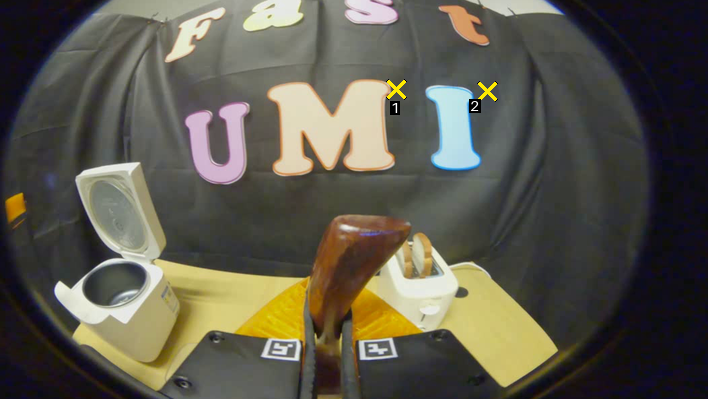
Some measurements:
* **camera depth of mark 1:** 61.9 cm.
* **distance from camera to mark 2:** 62.4 cm.
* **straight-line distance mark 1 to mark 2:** 39.1 cm.
